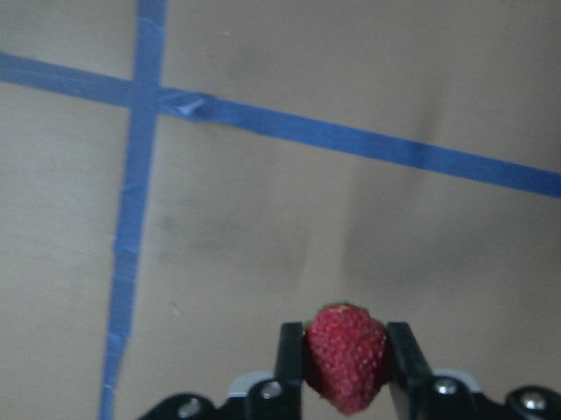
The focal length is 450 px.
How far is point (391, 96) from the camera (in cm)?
16.9
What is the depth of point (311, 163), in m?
0.174
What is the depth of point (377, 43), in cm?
16.3
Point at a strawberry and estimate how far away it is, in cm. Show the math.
Location: (346, 367)
Edges: (309, 323), (381, 385)
Size in pixels = √((381 − 309)² + (385 − 323)²) = 95 px
Physical size ≈ 2.9 cm
Depth = focal length × physical size ÷ size in pixels = 450 × 2.9 ÷ 95 = 13.7 cm
